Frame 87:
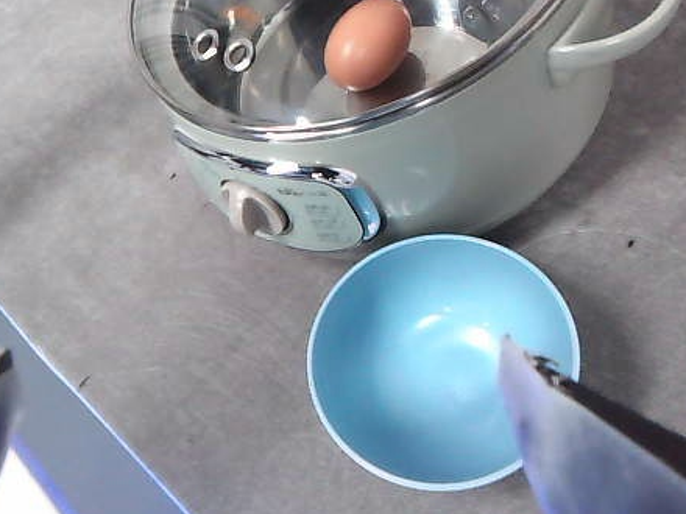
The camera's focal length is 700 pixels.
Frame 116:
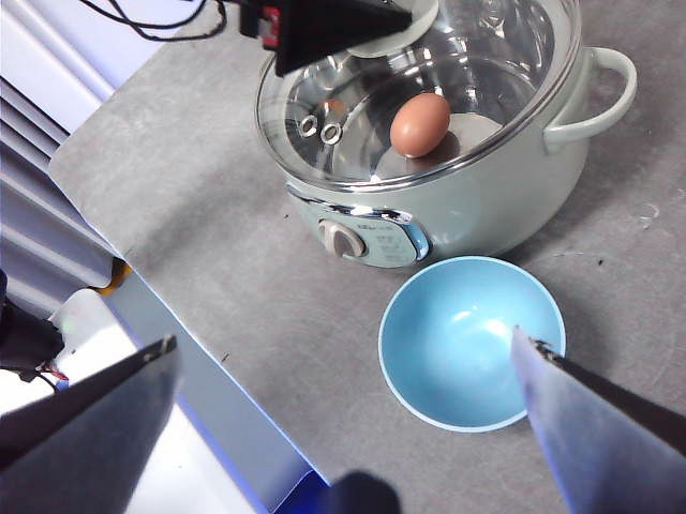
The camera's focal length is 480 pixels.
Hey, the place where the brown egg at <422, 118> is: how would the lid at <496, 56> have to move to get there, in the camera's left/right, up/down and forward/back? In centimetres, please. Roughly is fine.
left 6 cm, down 5 cm, back 1 cm
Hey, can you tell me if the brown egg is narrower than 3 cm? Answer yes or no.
no
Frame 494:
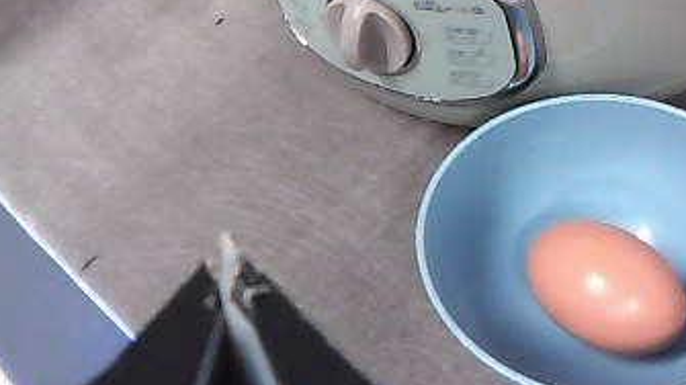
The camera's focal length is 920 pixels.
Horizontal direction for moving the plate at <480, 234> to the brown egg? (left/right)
right
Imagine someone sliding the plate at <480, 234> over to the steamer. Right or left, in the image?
right
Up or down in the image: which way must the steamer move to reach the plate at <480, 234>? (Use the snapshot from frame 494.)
down
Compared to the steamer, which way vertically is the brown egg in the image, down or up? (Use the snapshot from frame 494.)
down
